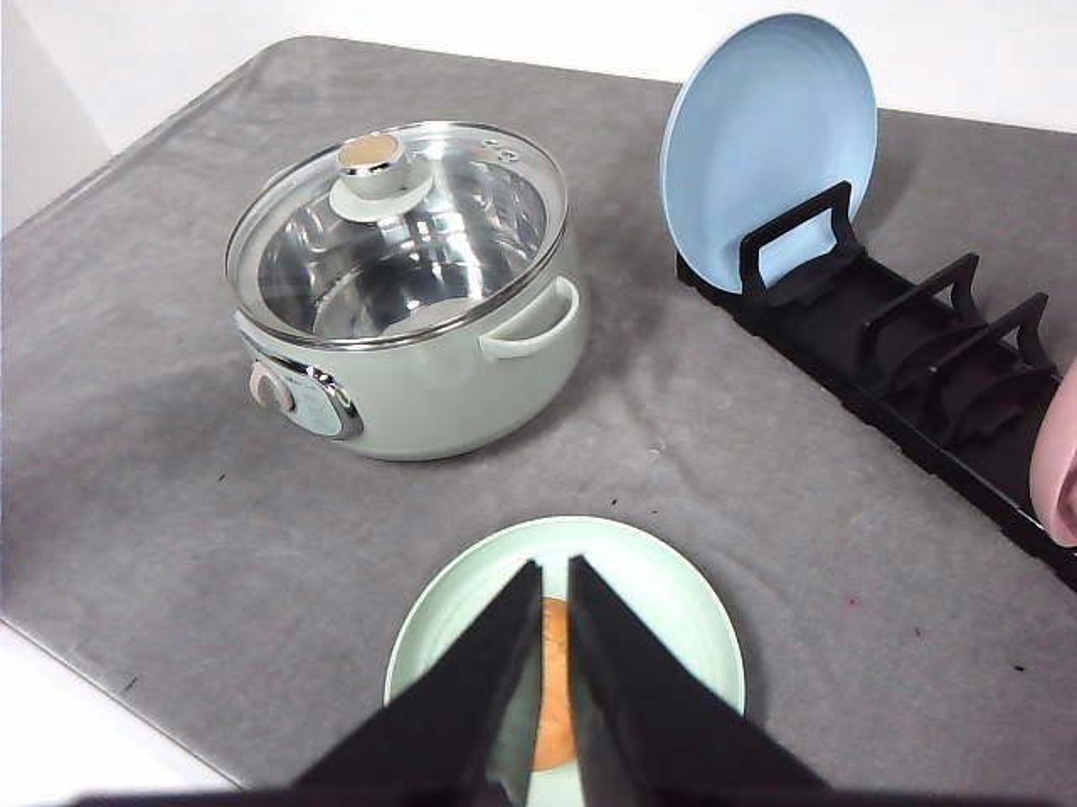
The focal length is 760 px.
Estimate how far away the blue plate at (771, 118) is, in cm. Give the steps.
Actual size ≈ 18.6 cm
Edge pixels: (664, 211), (867, 75)
Apparent size = sqrt((867 - 664)^2 + (211 - 75)^2) = 244 px
Distance = focal length * actual size / apparent size = 760 * 18.6 / 244 = 57.9 cm
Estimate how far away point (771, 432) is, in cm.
53.8
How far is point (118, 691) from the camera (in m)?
0.48
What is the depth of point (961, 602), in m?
0.44
